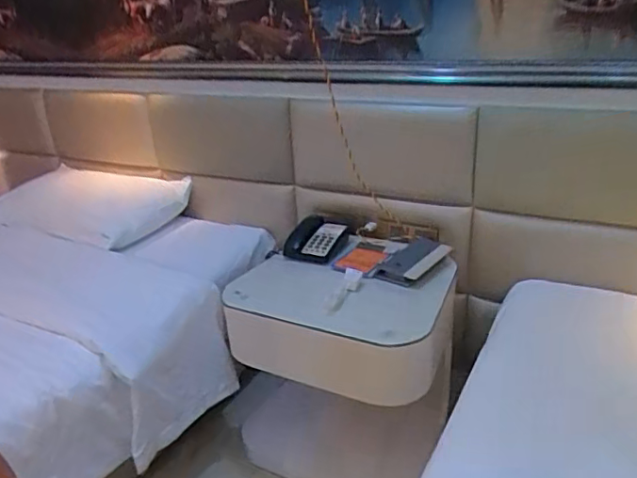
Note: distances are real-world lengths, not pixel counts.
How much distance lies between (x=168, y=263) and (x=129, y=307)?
25.8 centimetres

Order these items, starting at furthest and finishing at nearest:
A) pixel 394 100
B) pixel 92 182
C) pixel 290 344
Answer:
1. pixel 92 182
2. pixel 394 100
3. pixel 290 344

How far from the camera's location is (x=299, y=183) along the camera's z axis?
79.33 inches

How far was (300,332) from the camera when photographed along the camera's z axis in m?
1.379

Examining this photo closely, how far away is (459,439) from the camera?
103.4 cm

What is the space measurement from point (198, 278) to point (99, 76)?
1.023 m

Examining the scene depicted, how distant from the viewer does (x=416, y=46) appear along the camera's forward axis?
1634 millimetres

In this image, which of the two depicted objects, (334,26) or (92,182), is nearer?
(334,26)

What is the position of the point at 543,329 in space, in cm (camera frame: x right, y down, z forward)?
(55.6, 22.5, 137.1)

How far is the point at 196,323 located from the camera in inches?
60.91

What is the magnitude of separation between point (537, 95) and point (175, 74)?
1.281 m

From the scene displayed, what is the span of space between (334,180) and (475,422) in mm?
971

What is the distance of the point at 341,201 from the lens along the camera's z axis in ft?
6.256

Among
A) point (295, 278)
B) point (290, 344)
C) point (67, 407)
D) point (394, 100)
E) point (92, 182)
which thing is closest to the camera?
point (67, 407)

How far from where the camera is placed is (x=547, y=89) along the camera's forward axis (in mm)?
1496

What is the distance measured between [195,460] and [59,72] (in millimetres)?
1577

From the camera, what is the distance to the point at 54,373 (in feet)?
4.192

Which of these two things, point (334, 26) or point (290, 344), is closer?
point (290, 344)

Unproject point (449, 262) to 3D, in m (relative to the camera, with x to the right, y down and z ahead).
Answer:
(0.376, 0.069, 1.587)

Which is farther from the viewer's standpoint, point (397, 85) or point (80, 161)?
point (80, 161)

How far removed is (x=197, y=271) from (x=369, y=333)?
629 mm

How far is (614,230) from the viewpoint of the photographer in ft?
4.867

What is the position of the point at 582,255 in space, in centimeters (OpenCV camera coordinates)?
(73.2, 4.6, 153.5)
